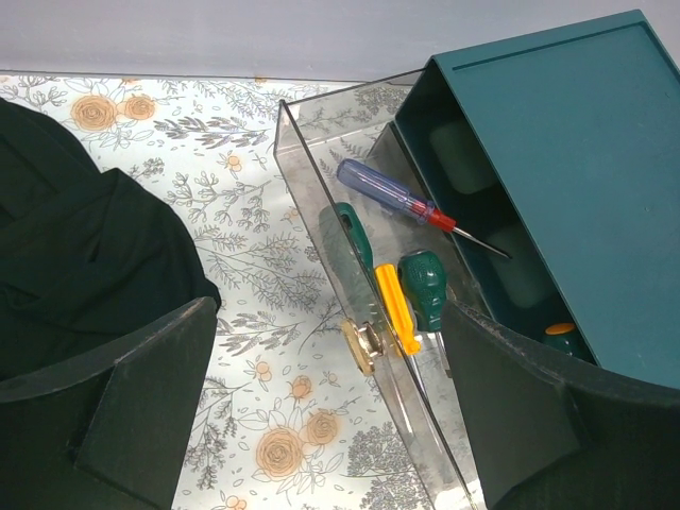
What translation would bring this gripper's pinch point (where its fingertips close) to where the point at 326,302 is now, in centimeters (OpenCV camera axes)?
(-0.3, 2.3, 24.7)

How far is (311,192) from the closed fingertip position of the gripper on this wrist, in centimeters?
15.7

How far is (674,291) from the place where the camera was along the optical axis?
293 millimetres

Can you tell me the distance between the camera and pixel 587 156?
308mm

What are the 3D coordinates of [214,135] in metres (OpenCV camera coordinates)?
(-0.118, -0.124, 0.417)

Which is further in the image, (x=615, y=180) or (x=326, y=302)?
(x=326, y=302)

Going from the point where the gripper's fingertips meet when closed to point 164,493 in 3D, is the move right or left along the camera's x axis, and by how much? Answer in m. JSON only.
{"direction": "left", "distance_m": 0.042}

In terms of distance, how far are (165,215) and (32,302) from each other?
12.0 centimetres

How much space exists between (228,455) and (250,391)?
5.3 centimetres

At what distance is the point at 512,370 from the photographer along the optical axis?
0.303 feet

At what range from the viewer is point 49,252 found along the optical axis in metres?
0.322

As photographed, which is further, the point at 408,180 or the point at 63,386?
the point at 408,180

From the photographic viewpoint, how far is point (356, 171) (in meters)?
0.325

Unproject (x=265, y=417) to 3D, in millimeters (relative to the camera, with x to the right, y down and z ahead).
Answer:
(-57, 136, 356)

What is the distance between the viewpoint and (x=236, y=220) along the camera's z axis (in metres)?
0.398

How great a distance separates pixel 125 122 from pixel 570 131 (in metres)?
0.390

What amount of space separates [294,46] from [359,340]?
0.321m

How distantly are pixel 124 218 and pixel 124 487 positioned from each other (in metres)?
0.295

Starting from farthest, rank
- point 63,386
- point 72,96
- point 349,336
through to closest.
point 72,96, point 349,336, point 63,386

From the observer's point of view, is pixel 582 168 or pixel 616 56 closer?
pixel 582 168

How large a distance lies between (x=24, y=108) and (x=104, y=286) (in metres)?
0.180

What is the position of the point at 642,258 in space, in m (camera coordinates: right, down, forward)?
(0.222, 0.000, 0.295)

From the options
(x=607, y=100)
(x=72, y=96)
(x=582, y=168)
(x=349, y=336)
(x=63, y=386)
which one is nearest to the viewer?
(x=63, y=386)

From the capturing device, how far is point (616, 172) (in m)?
0.311

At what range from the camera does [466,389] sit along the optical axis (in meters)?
0.124

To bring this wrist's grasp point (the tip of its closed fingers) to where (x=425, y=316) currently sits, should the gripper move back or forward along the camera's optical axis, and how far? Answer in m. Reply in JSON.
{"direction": "forward", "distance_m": 0.153}

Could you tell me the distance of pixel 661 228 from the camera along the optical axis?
307 millimetres
